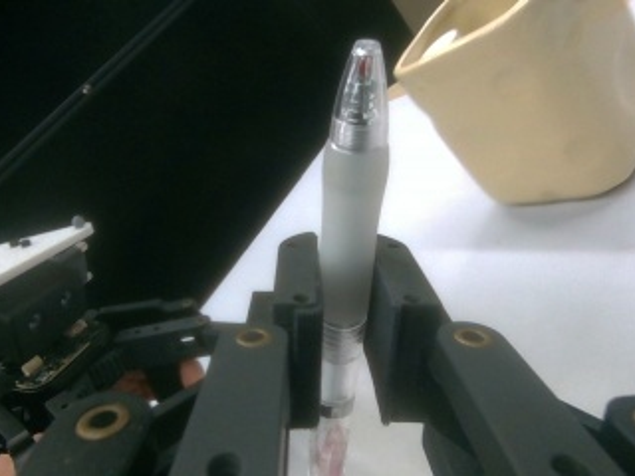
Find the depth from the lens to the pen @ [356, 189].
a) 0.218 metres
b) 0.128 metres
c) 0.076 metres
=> c
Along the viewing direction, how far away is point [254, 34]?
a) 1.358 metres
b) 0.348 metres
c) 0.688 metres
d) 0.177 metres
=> a
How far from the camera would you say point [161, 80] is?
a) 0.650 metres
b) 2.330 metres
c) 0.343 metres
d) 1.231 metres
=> d
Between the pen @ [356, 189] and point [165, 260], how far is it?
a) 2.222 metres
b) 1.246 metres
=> b
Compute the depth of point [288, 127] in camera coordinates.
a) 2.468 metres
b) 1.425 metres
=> b
